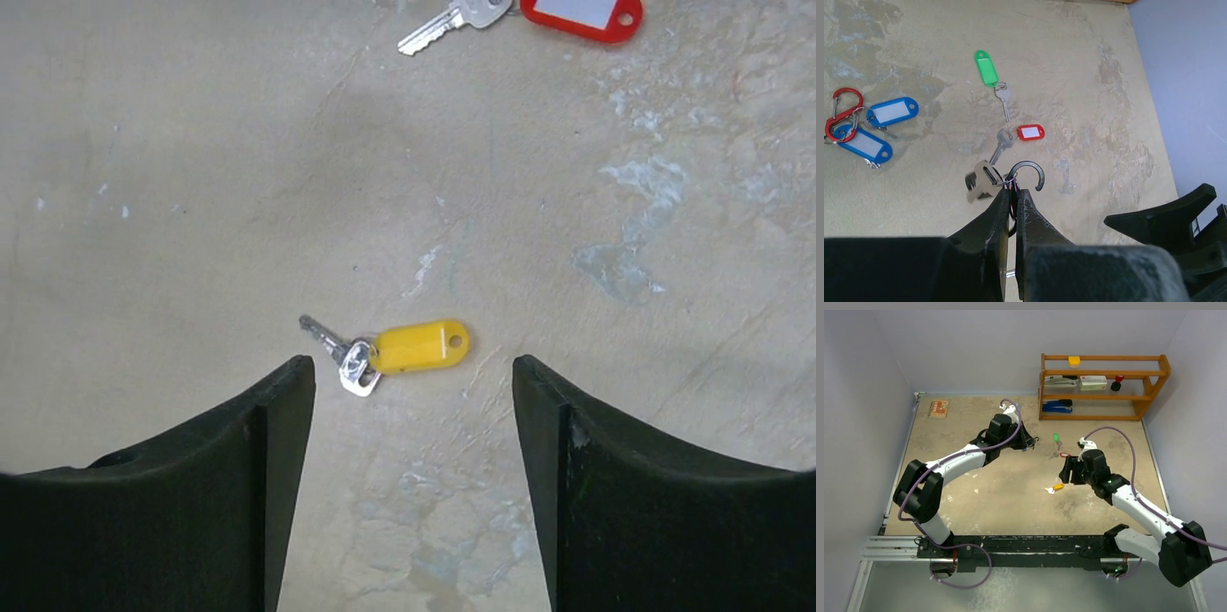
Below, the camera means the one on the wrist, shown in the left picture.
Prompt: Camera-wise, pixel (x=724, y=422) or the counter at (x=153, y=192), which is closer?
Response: Pixel (x=724, y=422)

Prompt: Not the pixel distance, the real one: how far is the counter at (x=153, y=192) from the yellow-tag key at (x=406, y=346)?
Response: 17.5 cm

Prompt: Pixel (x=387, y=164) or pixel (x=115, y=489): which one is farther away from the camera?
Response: Pixel (x=387, y=164)

